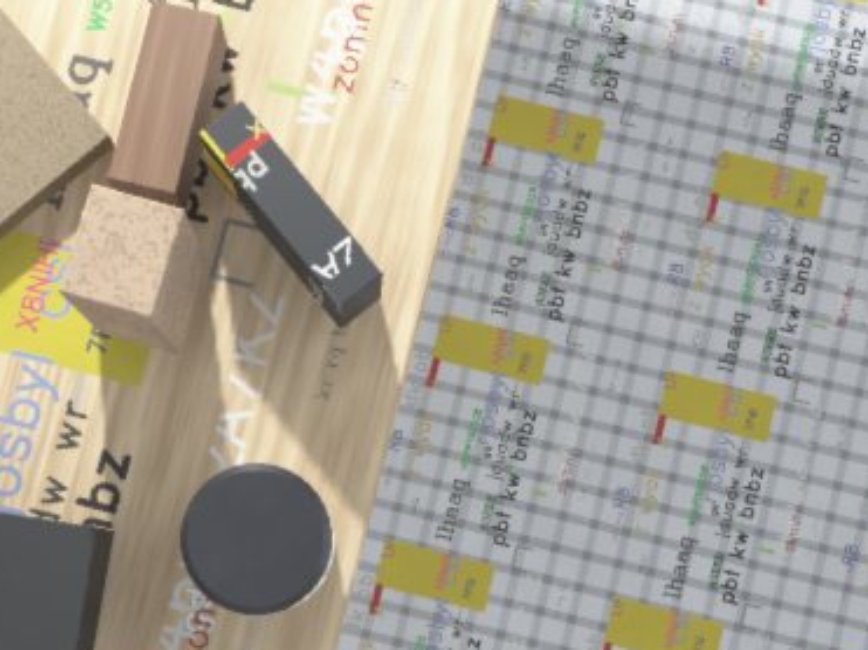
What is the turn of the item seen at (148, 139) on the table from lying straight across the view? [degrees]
77
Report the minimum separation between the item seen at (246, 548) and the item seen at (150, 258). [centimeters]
8.0
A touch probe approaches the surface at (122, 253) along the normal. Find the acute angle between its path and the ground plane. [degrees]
90
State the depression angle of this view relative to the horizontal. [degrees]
80
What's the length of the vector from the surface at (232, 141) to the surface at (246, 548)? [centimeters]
21.5
